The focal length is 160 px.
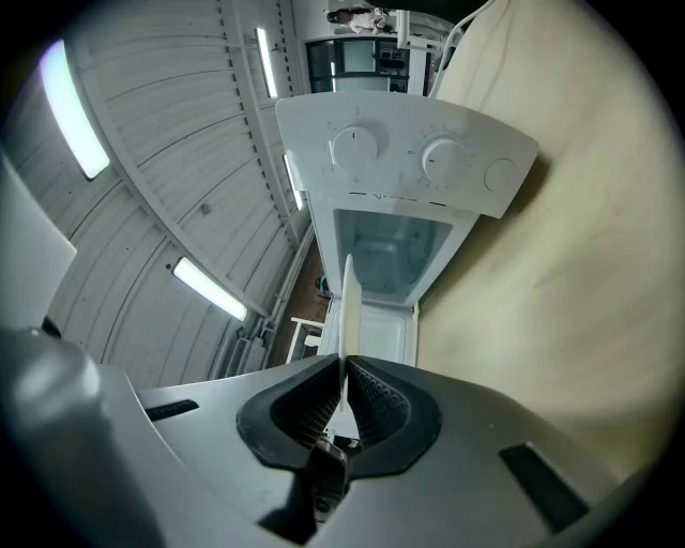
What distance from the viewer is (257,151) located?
2296 mm

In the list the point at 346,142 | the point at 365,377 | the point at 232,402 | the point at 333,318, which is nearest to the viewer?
the point at 232,402

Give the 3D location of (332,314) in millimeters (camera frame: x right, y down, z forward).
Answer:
(-35, 121, 452)

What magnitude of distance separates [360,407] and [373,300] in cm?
38.5

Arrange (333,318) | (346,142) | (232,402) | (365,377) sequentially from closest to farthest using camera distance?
(232,402)
(365,377)
(346,142)
(333,318)

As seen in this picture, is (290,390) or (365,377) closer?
(290,390)

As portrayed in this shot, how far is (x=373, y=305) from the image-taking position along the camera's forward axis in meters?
0.47

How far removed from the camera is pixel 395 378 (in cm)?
6.9

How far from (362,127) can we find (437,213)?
0.15 meters

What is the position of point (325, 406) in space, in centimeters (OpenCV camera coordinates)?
(-1.2, 8.3, 8.3)

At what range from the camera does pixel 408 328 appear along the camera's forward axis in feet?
1.44

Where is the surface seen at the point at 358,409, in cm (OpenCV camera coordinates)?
(0.9, 9.0, 8.7)

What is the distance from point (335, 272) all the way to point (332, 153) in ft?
0.89

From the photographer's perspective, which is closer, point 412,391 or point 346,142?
point 412,391

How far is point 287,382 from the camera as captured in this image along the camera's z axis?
64mm

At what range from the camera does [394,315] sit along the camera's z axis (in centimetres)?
45.5

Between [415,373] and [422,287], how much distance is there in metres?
0.35

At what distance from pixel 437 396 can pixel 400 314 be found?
431mm

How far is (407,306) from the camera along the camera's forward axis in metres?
0.46

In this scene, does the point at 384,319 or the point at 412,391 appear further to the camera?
the point at 384,319

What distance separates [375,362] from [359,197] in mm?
197

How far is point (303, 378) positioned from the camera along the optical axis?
0.07m

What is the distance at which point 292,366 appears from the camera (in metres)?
0.08
